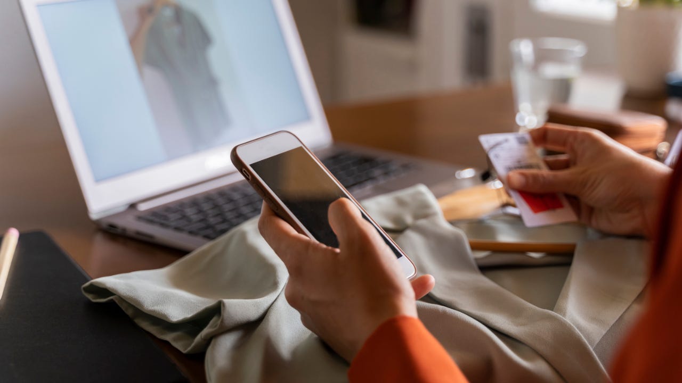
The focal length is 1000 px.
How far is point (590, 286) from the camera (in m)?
0.663
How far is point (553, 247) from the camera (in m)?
0.714
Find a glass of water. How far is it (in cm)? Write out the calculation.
Position in the image: (543, 75)
Edges: (520, 127), (560, 38)
Apparent size = sqrt((560 - 520)**2 + (127 - 38)**2) = 98 px
Actual size ~ 11.1 cm
Depth = focal length * actual size / apparent size = 1000 * 11.1 / 98 = 113.3 cm
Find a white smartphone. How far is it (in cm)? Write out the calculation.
Position in the image: (301, 187)
Edges: (242, 143), (414, 276)
Apparent size = sqrt((414 - 242)**2 + (276 - 143)**2) = 217 px
Actual size ~ 14.2 cm
Depth = focal length * actual size / apparent size = 1000 * 14.2 / 217 = 65.4 cm
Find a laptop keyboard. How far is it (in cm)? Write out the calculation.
Position in the image: (248, 202)
Edges: (139, 218), (409, 164)
Apparent size = sqrt((409 - 139)**2 + (218 - 164)**2) = 275 px
Actual size ~ 23.2 cm
Depth = focal length * actual size / apparent size = 1000 * 23.2 / 275 = 84.4 cm
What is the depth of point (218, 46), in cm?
94.1
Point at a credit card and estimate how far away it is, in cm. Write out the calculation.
Position in the image: (526, 159)
Edges: (495, 133), (557, 223)
Apparent size = sqrt((557 - 495)**2 + (223 - 133)**2) = 109 px
Actual size ~ 8.7 cm
Depth = focal length * actual size / apparent size = 1000 * 8.7 / 109 = 79.8 cm
